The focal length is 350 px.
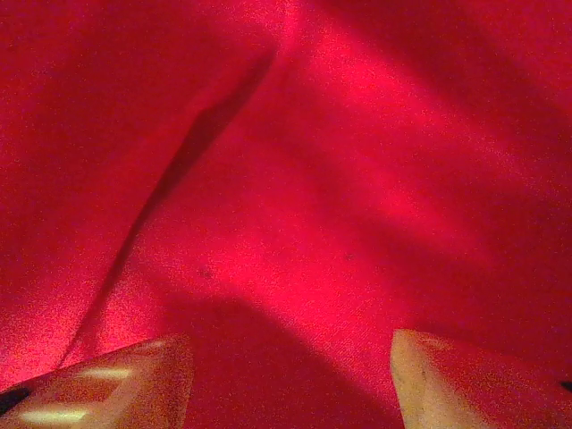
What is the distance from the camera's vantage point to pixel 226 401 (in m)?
0.10

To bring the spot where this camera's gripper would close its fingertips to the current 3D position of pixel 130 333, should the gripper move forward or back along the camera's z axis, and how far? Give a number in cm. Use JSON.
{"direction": "forward", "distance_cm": 1.8}

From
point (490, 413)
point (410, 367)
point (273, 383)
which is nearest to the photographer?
point (490, 413)

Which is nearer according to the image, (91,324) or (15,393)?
(15,393)

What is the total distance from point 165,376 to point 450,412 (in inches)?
2.27

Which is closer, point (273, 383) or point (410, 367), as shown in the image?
point (410, 367)

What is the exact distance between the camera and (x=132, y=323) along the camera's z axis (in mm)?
113

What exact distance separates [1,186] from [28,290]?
0.04m

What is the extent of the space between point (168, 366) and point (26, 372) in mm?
61

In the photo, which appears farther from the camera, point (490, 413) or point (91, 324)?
point (91, 324)

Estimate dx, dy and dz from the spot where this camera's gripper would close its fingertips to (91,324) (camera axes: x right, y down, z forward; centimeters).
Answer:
(-6.5, 0.0, 1.9)

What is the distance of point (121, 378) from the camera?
0.07 m

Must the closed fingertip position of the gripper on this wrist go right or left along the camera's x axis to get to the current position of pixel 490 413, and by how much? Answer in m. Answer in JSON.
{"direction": "right", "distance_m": 0.031}

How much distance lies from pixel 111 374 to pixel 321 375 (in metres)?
0.06

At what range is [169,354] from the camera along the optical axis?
0.257ft

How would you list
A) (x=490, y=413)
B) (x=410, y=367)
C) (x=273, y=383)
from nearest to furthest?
(x=490, y=413) < (x=410, y=367) < (x=273, y=383)

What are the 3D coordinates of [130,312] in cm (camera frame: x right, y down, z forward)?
(-5.2, 3.2, 11.4)

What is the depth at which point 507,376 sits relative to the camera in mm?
69

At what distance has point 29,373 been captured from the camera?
0.10 meters

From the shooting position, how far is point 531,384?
0.06 m

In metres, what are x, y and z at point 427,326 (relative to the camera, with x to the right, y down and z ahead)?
(0.045, 0.037, 0.113)

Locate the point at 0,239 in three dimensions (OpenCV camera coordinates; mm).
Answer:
(-97, 9, 116)

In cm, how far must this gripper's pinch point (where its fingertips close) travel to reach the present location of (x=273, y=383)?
2.2

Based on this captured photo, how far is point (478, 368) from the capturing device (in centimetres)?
7.1

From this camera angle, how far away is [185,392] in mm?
88
